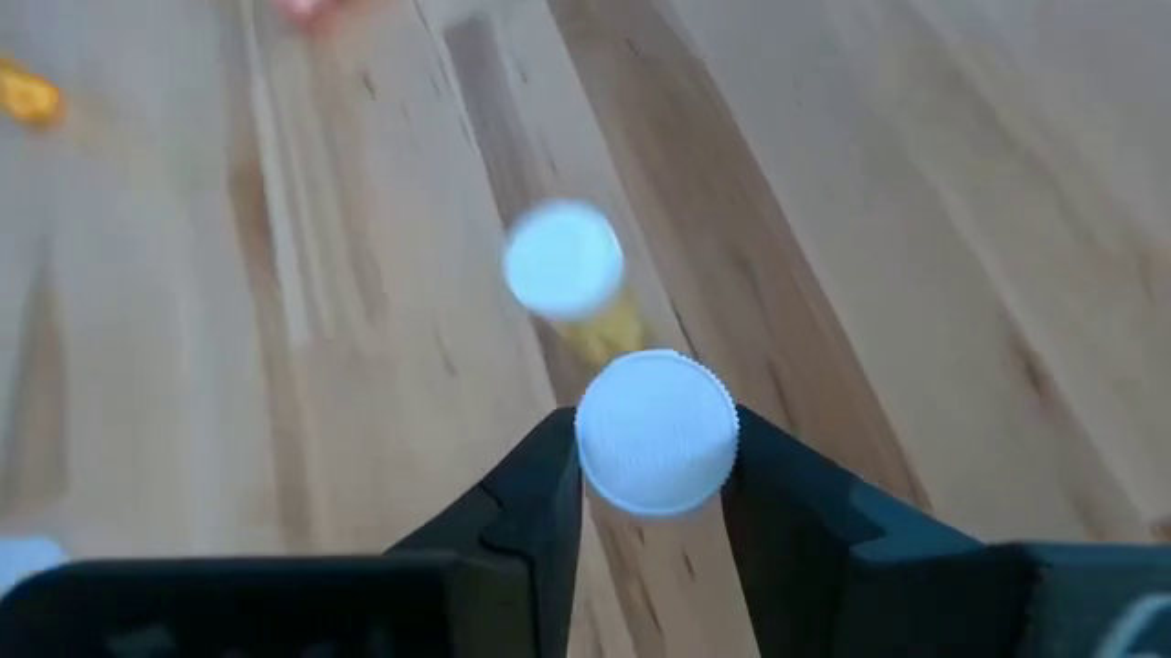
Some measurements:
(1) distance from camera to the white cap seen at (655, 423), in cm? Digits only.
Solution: 9.4
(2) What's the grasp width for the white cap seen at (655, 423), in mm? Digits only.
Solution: 25
